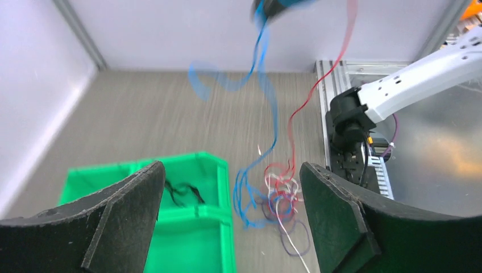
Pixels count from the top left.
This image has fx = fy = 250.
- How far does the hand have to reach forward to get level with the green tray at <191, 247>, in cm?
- roughly 5.8 centimetres
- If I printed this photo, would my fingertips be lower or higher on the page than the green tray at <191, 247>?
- higher
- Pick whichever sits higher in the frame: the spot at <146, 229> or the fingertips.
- the fingertips
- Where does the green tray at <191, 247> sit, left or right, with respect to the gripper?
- left
